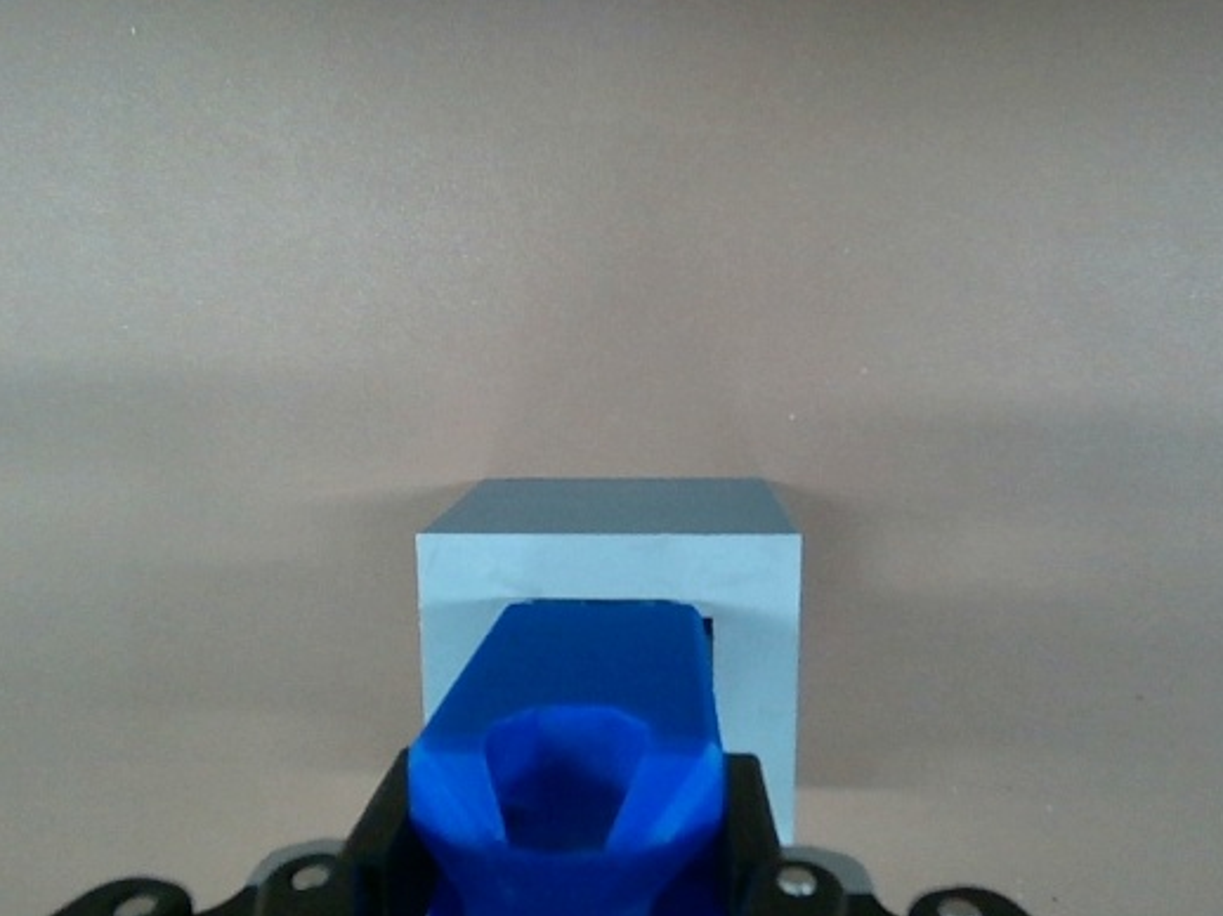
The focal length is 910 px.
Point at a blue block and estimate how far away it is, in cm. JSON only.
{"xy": [567, 770], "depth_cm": 14.4}
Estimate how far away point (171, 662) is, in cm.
29.9
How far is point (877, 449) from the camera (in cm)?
28.6
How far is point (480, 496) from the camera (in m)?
0.26
